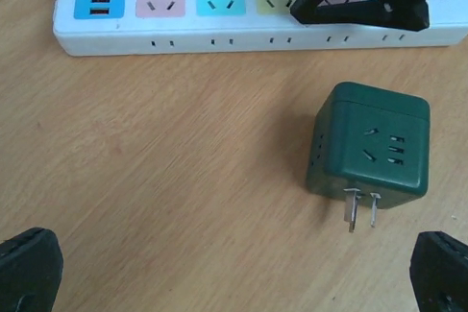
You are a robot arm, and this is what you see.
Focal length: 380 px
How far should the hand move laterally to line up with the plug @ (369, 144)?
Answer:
Right by 2.8 in.
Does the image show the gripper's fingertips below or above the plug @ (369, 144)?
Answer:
Below.
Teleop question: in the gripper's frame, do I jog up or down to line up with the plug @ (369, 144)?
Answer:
Down.
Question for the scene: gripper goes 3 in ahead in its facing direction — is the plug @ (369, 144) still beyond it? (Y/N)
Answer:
Y.
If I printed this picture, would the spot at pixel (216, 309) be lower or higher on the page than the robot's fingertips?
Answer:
Lower.
